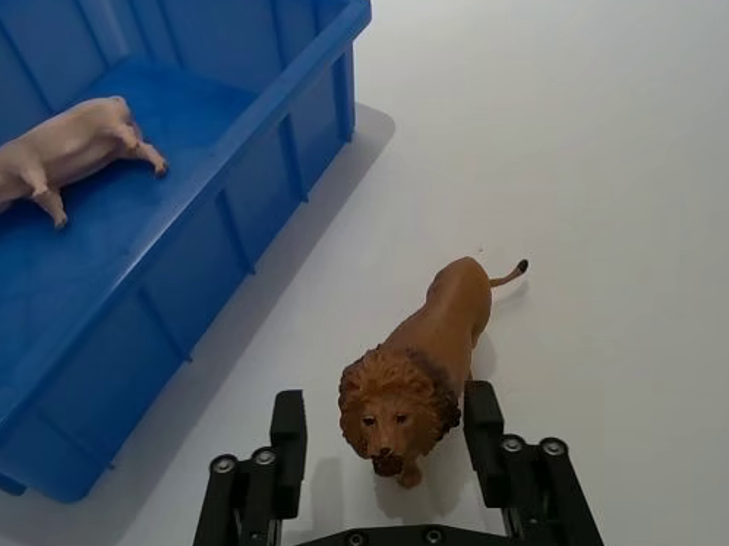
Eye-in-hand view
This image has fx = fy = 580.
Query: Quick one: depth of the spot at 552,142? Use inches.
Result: 11.8 inches
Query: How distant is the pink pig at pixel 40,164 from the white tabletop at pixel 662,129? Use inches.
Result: 12.2 inches
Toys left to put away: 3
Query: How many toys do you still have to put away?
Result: I still have 3 toys to put away.
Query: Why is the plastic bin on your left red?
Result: It's not red; it's blue.
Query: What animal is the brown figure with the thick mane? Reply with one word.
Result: Lion
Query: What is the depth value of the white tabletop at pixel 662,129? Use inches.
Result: 11.9 inches
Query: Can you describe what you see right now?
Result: I see a toy lion between my black gripper fingers on a white surface, next to a blue bin with a toy pig lying in it.
